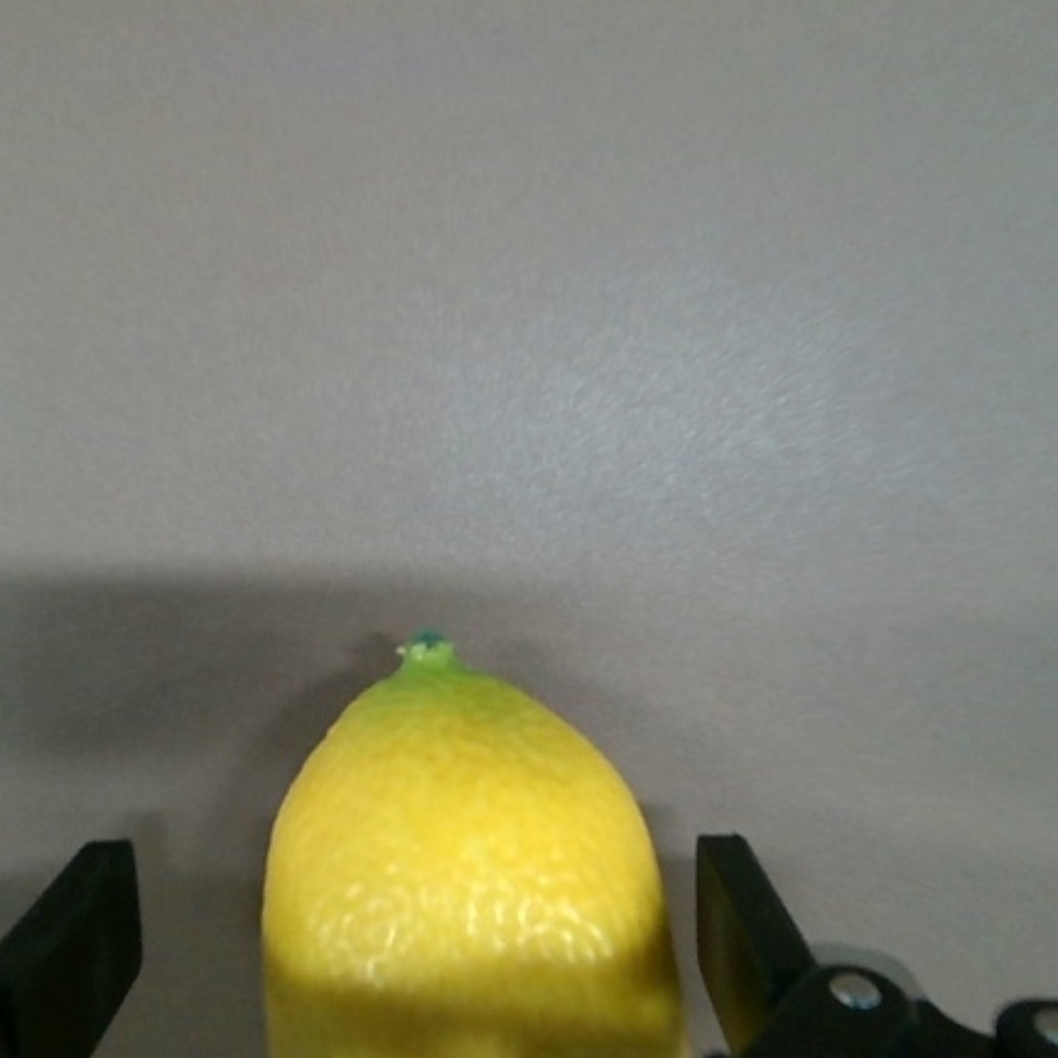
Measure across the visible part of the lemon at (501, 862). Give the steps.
Physical span ≈ 5.2 cm
Opposite edges: (268, 862), (656, 862)
Span in the image = 656 - 268 = 388 px
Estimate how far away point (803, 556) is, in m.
0.169
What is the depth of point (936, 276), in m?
0.171
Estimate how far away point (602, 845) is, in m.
0.122
